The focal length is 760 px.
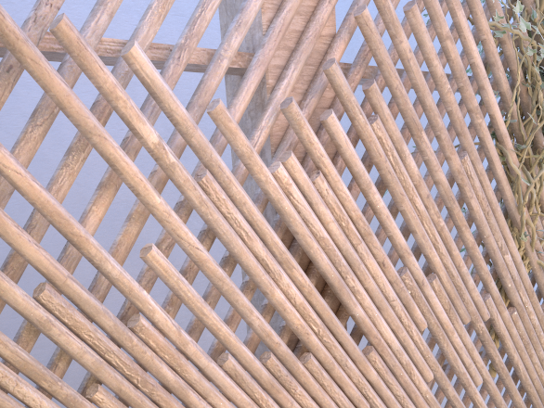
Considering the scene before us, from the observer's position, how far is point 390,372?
6.82 ft

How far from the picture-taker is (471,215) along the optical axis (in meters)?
2.43

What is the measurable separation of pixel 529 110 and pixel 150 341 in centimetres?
159

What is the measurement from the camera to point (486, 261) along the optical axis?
102 inches

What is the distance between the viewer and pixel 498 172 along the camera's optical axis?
2507 mm

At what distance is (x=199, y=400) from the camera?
5.12 feet

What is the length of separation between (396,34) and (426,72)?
1.04ft

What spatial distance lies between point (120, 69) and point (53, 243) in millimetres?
1657

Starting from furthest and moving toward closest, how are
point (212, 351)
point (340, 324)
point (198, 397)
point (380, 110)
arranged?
1. point (380, 110)
2. point (340, 324)
3. point (212, 351)
4. point (198, 397)

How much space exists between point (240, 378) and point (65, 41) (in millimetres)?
669

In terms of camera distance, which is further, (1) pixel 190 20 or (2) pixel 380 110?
(2) pixel 380 110

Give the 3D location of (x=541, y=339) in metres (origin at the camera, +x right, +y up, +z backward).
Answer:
(0.94, -0.44, -2.76)

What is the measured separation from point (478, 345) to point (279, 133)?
106 cm

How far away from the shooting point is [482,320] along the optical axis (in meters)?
2.45

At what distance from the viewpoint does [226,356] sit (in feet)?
5.38

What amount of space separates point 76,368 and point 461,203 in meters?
1.59

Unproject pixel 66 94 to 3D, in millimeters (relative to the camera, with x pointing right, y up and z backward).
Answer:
(-329, 160, -1416)

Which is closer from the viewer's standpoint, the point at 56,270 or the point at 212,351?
the point at 56,270

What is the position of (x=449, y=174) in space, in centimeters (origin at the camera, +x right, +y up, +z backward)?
(50, 7, -243)

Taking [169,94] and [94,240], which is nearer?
[94,240]

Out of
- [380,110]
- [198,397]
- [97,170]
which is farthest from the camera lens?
[97,170]

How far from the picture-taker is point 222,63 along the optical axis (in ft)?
5.82

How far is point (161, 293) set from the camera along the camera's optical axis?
3411 mm
